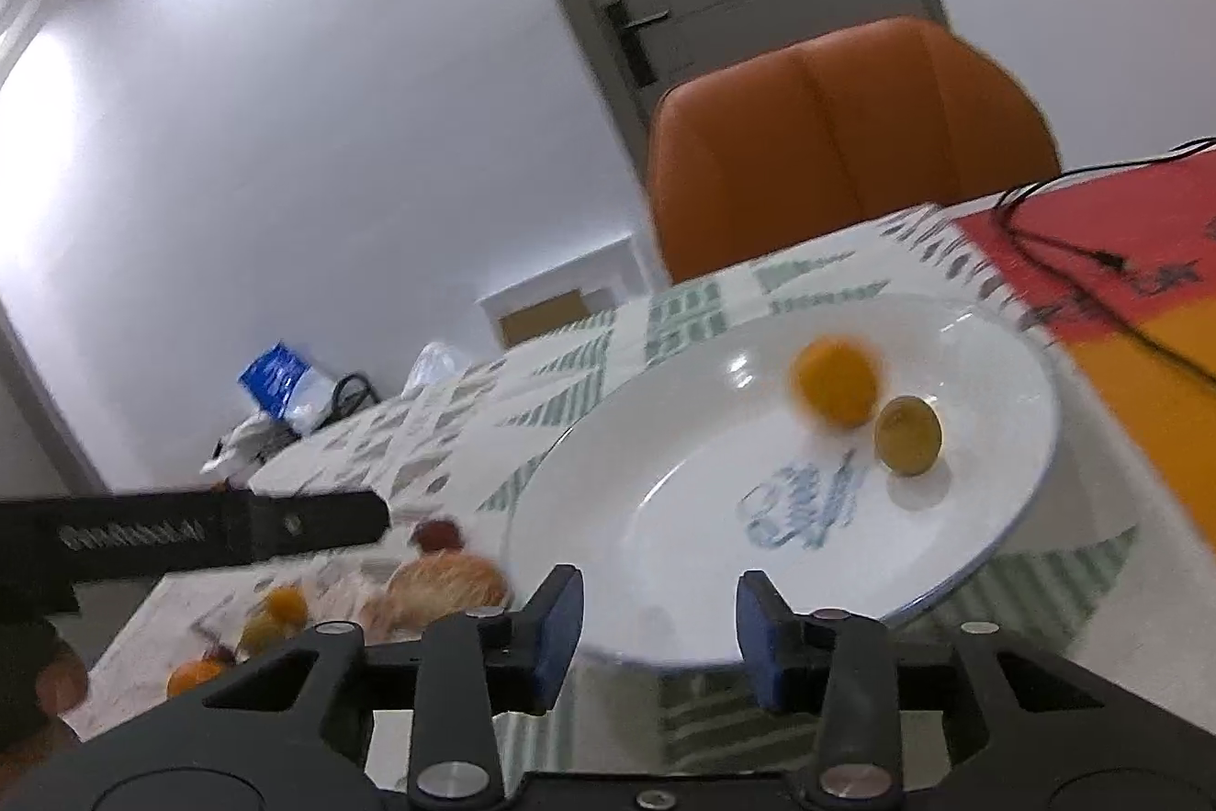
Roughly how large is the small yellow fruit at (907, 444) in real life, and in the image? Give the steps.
Actual size: about 2.9 cm
Endpoints: (907, 396), (907, 476)
Apparent size = 476 - 396 = 80 px
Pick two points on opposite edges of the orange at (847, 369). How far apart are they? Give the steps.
Actual size: about 3.5 cm
Endpoints: (813, 411), (867, 346)
Apparent size = sqrt((867 - 813)^2 + (411 - 346)^2) = 85 px
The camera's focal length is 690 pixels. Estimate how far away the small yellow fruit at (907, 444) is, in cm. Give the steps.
Distance from the camera = focal length * actual size / apparent size = 690 * 2.9 / 80 = 25.0 cm
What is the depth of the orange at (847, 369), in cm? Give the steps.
Distance from the camera = focal length * actual size / apparent size = 690 * 3.5 / 85 = 28.4 cm
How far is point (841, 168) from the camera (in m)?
0.751
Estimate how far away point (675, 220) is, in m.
0.707
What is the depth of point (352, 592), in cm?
32.2
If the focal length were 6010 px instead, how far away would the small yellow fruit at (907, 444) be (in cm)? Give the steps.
Distance from the camera = focal length * actual size / apparent size = 6010 * 2.9 / 80 = 217.9 cm
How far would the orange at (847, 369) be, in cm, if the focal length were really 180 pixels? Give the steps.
Distance from the camera = focal length * actual size / apparent size = 180 * 3.5 / 85 = 7.4 cm
